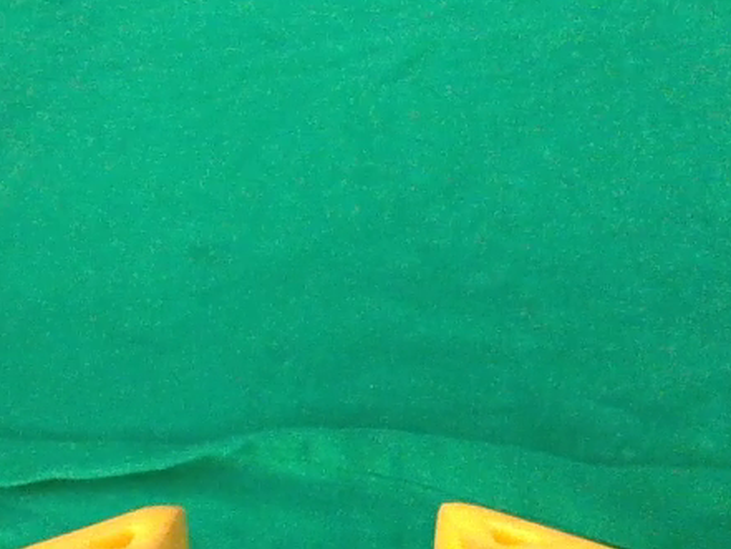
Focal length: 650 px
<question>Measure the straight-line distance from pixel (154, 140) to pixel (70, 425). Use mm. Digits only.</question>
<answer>123</answer>
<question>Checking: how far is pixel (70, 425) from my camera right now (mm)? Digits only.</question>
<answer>216</answer>
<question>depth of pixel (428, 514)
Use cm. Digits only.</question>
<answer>17.3</answer>
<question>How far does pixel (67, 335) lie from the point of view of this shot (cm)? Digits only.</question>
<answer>23.5</answer>
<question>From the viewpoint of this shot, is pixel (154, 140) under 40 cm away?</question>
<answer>Yep</answer>
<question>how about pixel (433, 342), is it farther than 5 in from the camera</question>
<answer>Yep</answer>
